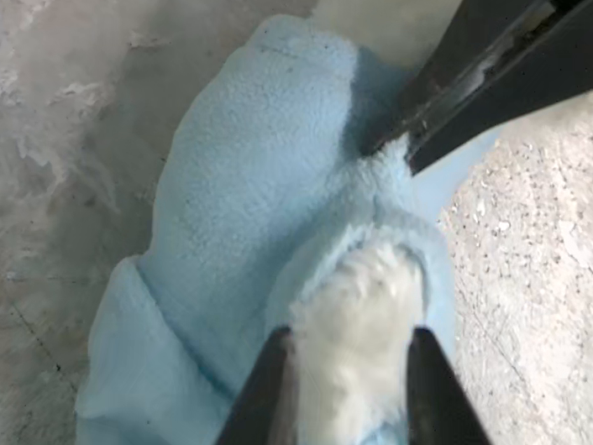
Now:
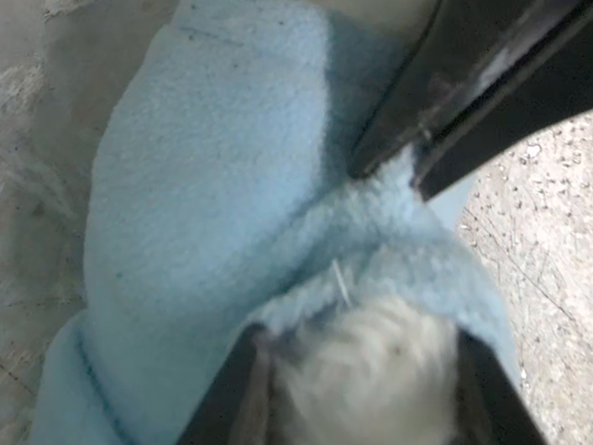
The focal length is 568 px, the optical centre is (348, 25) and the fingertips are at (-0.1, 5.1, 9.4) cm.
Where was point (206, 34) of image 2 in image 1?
[272, 49]
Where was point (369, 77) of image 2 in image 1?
[381, 94]
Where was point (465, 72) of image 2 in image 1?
[451, 80]
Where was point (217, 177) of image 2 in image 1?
[267, 139]
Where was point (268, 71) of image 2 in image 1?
[312, 76]
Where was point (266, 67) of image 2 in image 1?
[311, 73]
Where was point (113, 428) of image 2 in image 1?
[164, 319]
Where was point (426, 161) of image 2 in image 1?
[417, 143]
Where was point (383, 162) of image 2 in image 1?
[387, 141]
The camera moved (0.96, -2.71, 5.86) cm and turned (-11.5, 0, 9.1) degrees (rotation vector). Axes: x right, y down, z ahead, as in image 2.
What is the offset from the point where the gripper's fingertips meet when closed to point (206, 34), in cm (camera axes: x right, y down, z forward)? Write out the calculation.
In image 1: (272, 49)
Lens distortion: small
Corrected for the turn = (272, 49) rotated by (11.5, 0, -9.1) degrees = (267, -53)
Disparity in y = -53 - 34 = -87 px
Pixels from centre = -53 - 25 = -78 px
Depth = (focal length · move down - pixels from centre · move ahead) / disparity = (568 · (-2.71) - (-78) · 5.86) / (-87) = (-1539.28 - (-457.08)) / (-87) = -1082.2 / (-87) = 12.4 cm
Right of the camera = (x - centre x) · depth / focal length = (206 - 348) · 12.4 / 568 = -3.1 cm
Down from the camera = (y - centre y) · depth / focal length = (34 - 25) · 12.4 / 568 = 0.2 cm
From the fingertips = (right, down, depth) - fingertips = (-3.1, 0.2, 12.4) - (-0.1, 5.1, 9.4) = (-3.0, -4.9, 3.0) cm
Would the fingertips close on that exact spot? no
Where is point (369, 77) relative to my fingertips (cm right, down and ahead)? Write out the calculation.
In image 1: (381, 94)
Lens distortion: small
Corrected for the turn = (381, 94) rotated by (11.5, 0, -9.1) degrees = (382, -26)
Disparity in y = -26 - 77 = -103 px
Pixels from centre = -26 - 25 = -51 px
Depth = (focal length · move down - pixels from centre · move ahead) / disparity = (568 · (-2.71) - (-51) · 5.86) / (-103) = (-1539.28 - (-298.86)) / (-103) = -1240.42 / (-103) = 12.0 cm
Right of the camera = (x - centre x) · depth / focal length = (369 - 348) · 12.0 / 568 = 0.4 cm
Down from the camera = (y - centre y) · depth / focal length = (77 - 25) · 12.0 / 568 = 1.1 cm
From the fingertips = (right, down, depth) - fingertips = (0.4, 1.1, 12.0) - (-0.1, 5.1, 9.4) = (0.5, -4.0, 2.6) cm
Would the fingertips close on that exact spot? no
